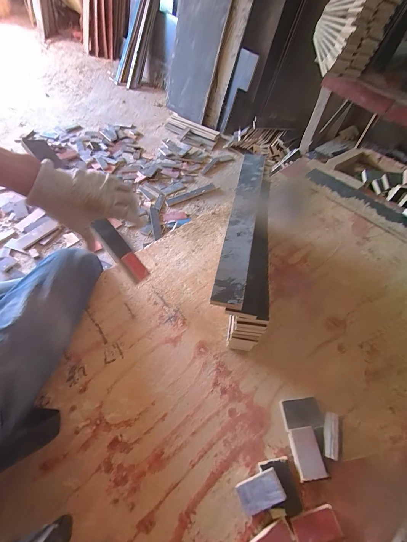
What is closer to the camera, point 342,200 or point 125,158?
point 342,200

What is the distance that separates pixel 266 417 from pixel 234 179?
5.987 feet

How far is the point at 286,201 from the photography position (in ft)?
2.503

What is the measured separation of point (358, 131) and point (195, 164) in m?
1.232

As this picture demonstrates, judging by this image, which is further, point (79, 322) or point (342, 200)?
point (342, 200)

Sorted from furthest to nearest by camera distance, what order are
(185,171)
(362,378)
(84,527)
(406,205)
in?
(185,171)
(406,205)
(362,378)
(84,527)

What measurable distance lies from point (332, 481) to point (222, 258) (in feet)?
1.274

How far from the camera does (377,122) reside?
1474 mm

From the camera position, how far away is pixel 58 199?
0.351 m

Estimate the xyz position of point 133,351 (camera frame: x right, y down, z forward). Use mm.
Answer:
(-144, 167, 490)

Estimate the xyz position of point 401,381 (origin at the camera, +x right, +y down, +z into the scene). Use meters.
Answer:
(0.375, 0.210, 0.449)

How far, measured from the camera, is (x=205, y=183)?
6.212ft

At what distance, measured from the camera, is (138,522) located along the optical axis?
34.9cm

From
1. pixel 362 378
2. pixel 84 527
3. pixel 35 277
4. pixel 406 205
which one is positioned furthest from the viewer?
pixel 406 205

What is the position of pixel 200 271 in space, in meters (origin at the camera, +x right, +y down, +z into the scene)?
(-0.008, 0.000, 0.600)

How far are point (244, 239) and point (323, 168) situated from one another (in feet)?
1.987

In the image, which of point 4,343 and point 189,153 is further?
point 189,153

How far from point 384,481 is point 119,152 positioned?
8.077ft

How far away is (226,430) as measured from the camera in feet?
1.353

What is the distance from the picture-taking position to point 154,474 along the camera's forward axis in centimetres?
38.0

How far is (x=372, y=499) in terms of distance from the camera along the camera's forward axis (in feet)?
1.166

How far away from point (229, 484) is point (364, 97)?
6.203 feet

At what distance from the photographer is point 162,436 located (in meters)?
0.409
